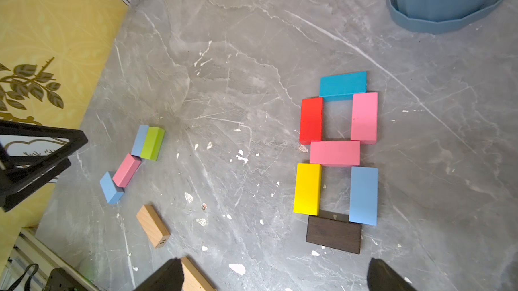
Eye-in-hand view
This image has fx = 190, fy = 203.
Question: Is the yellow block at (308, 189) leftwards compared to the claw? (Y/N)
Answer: N.

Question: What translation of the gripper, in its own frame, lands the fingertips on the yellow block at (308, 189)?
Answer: Right by 4.6 cm, down by 5.3 cm and forward by 14.0 cm.

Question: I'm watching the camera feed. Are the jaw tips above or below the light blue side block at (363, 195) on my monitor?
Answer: Below.

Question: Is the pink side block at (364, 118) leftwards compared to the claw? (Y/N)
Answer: N.

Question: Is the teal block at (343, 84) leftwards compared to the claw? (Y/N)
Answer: N.

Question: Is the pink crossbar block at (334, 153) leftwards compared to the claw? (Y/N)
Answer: N.

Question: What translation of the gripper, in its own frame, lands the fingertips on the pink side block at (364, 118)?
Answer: Right by 11.4 cm, up by 2.3 cm and forward by 17.4 cm.

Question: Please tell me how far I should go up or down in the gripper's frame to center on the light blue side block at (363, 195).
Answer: Down by 4.5 cm.

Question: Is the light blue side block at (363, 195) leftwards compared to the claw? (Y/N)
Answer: N.

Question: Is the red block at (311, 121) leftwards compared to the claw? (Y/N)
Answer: N.

